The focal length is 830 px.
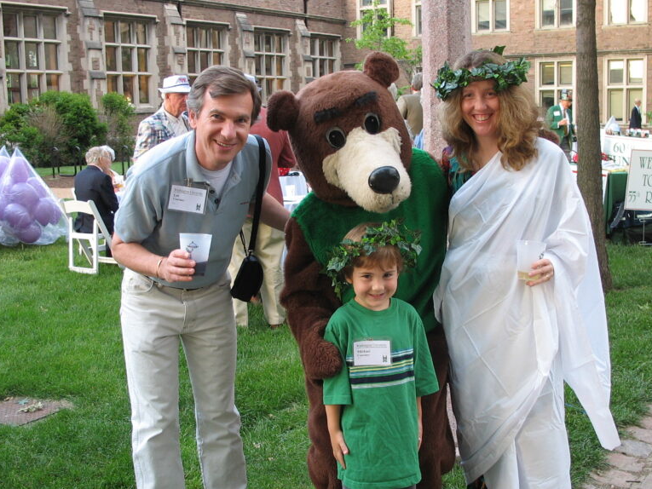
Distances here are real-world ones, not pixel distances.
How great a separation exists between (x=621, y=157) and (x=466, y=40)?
849 centimetres

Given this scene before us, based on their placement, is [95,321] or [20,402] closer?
[20,402]

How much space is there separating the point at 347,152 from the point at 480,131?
1.56 ft

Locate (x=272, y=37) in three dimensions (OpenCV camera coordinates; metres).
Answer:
(-2.08, -8.02, 32.29)

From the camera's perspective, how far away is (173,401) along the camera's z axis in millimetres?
3021

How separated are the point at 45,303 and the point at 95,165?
6.17 ft

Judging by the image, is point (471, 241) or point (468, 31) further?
point (468, 31)

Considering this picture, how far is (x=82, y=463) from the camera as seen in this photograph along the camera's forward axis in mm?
4048

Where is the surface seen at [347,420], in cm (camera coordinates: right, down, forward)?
(7, 56, 262)

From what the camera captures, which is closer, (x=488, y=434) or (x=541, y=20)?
(x=488, y=434)

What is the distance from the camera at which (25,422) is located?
15.3ft

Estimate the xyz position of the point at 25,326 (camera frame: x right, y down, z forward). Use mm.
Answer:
(-2373, 651, 6612)

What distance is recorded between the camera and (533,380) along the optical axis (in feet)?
9.14

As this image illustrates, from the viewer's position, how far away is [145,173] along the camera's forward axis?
2813mm

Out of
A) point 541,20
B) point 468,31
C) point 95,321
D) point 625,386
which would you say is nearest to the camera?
point 468,31

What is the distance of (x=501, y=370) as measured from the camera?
2.83 metres

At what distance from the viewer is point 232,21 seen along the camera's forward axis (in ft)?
98.8

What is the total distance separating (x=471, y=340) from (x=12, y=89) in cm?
2326

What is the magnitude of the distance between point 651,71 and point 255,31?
47.8 feet

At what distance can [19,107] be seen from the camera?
20786 mm

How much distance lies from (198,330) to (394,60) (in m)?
1.21

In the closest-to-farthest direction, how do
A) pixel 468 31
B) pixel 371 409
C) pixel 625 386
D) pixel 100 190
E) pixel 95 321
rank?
pixel 371 409 < pixel 468 31 < pixel 625 386 < pixel 95 321 < pixel 100 190

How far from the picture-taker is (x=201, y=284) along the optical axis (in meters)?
2.98
